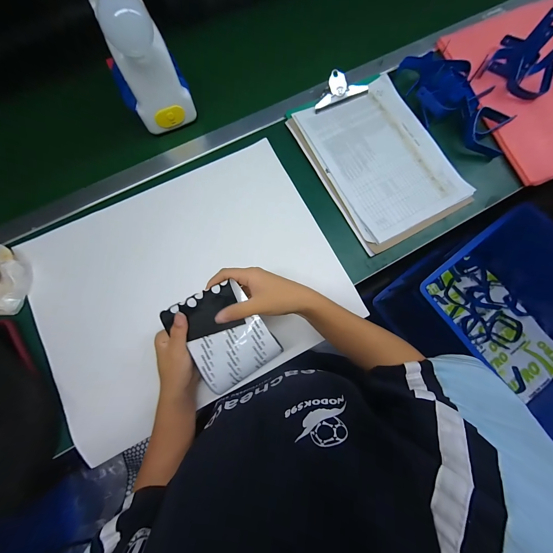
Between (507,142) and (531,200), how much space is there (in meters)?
0.421

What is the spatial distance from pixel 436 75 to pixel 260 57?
786 millimetres

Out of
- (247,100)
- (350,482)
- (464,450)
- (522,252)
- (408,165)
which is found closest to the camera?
(464,450)

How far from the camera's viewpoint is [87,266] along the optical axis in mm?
428

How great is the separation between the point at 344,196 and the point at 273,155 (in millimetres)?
152

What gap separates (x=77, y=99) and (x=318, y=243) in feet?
5.311

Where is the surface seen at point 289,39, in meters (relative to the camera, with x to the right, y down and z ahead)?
(0.050, -0.901, 0.916)

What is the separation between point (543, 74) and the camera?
18.98 inches

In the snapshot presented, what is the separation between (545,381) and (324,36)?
4.607ft

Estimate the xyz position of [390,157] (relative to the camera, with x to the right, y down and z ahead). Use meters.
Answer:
(0.215, -0.223, 0.453)

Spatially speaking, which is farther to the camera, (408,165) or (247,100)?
(247,100)

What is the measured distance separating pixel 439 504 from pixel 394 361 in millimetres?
178

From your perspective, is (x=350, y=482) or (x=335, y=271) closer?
(x=350, y=482)

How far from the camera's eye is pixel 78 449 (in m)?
0.348

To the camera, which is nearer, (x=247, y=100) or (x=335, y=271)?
(x=335, y=271)

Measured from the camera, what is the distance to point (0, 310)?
364 millimetres

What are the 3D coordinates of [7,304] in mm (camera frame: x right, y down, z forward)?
(-407, 42, 365)

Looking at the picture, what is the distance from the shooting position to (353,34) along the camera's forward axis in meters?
0.865

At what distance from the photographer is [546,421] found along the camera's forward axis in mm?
799

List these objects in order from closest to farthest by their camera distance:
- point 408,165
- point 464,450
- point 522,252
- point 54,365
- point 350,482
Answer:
point 464,450
point 350,482
point 54,365
point 408,165
point 522,252

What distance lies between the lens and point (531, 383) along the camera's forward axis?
760mm

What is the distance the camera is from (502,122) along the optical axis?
454 mm

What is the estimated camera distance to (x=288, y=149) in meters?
0.453
